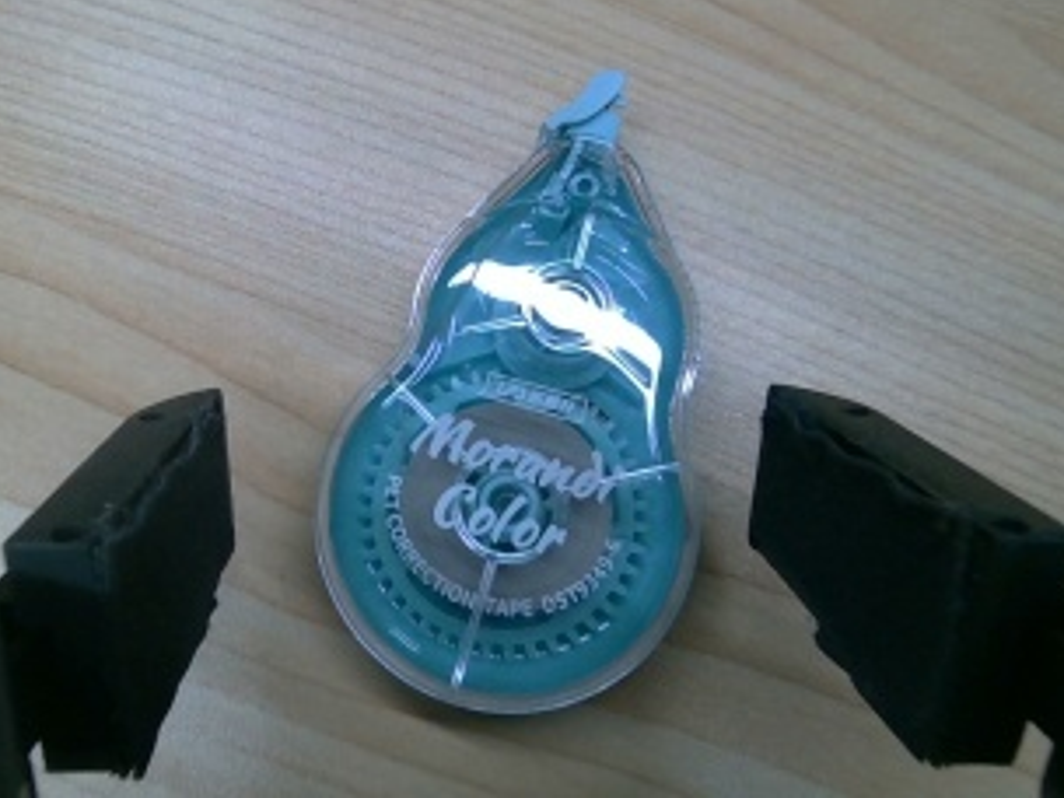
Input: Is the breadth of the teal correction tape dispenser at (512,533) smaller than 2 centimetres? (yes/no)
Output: no
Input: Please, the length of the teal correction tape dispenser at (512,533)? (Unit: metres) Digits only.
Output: 0.075
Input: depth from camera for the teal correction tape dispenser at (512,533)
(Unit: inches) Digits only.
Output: 3.9
